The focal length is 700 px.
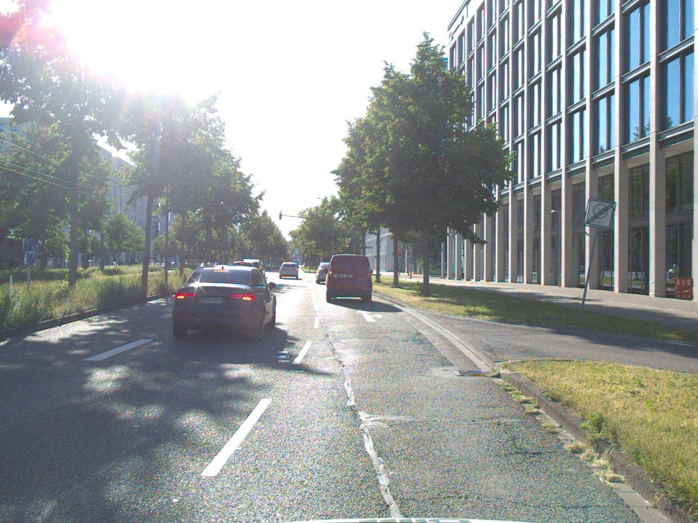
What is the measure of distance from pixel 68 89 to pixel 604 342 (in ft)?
50.9

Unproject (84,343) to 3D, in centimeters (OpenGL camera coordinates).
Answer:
(-482, -142, -1308)

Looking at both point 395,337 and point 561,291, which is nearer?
point 395,337

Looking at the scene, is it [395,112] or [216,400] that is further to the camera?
[395,112]

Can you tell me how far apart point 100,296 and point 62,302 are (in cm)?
172

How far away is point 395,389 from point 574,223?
45701 mm

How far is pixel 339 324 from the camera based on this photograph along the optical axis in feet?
58.3

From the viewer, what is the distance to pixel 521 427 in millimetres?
6763

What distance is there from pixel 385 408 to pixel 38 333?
9658mm

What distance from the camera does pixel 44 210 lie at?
159ft

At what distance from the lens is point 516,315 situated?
19.8 meters

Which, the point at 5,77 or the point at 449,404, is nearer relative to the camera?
the point at 449,404

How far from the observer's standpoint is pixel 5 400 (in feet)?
25.6

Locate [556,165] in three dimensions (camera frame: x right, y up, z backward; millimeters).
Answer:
(13600, 6008, -45622)

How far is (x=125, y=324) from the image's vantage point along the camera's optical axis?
667 inches

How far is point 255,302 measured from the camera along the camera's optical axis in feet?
43.5

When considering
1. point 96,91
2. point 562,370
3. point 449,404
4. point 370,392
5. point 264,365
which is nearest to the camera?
point 449,404

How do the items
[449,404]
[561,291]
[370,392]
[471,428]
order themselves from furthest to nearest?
[561,291] → [370,392] → [449,404] → [471,428]

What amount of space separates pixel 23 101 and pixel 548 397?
16.0 meters

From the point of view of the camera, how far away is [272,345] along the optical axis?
1313 cm

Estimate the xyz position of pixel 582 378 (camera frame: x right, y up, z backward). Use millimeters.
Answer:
(2883, -1387, -8610)

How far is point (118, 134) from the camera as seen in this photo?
20.1m

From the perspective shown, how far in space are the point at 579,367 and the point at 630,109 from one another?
97.6 feet
